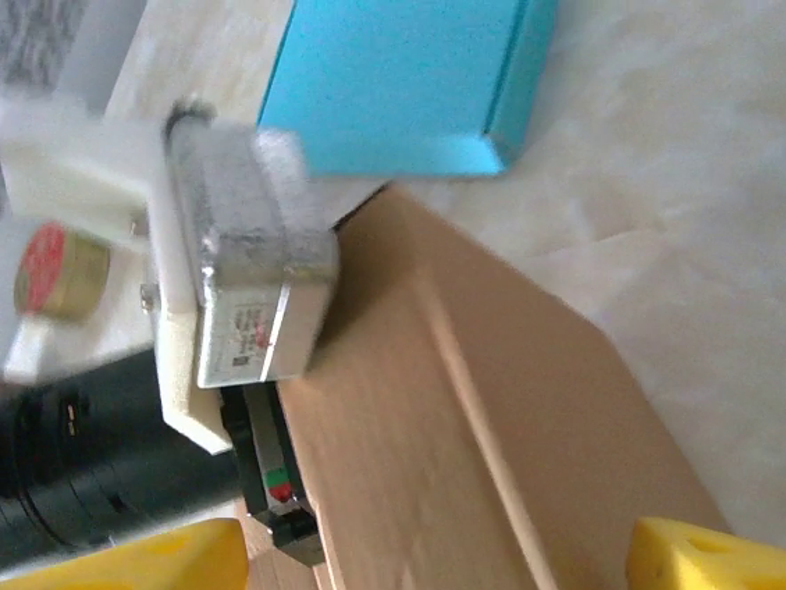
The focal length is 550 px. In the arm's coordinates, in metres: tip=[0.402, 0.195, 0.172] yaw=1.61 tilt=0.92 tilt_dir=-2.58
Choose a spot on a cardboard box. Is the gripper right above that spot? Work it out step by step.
Cardboard box: at (484, 451)
Where the gripper would land: (450, 545)
Error right in the picture ≈ 0.008 m
Error up in the picture ≈ 0.016 m
Picture right, in the arm's axes = (cos(yaw), sin(yaw)) = (cos(1.61), sin(1.61)) = (-0.039, 0.999)
Picture up, in the arm's axes = (-sin(yaw), cos(yaw)) = (-0.999, -0.039)
Move = error right × picture right + error up × picture up = 0.008 × (-0.039, 0.999) + 0.016 × (-0.999, -0.039) = (-0.016, 0.007) m
New position = tip + move = (0.402, 0.195) + (-0.016, 0.007) = (0.386, 0.202) m
Distance to move = √((-0.016)² + 0.007²) = 0.017 m
Lined up (within 0.02 m)? 0.017 < 0.02, so yes
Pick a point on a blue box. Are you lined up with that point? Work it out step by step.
Blue box: at (388, 86)
Where the gripper would land: (450, 545)
Error right in the picture ≈ -0.106 m
Error up in the picture ≈ 0.237 m
Picture right, in the arm's axes = (cos(yaw), sin(yaw)) = (cos(1.61), sin(1.61)) = (-0.039, 0.999)
Picture up, in the arm's axes = (-sin(yaw), cos(yaw)) = (-0.999, -0.039)
Move = error right × picture right + error up × picture up = -0.106 × (-0.039, 0.999) + 0.237 × (-0.999, -0.039) = (-0.233, -0.115) m
New position = tip + move = (0.402, 0.195) + (-0.233, -0.115) = (0.169, 0.080) m
Distance to move = √((-0.233)² + (-0.115)²) = 0.260 m
Lined up (within 0.02 m)? 0.260 ≥ 0.02, so no
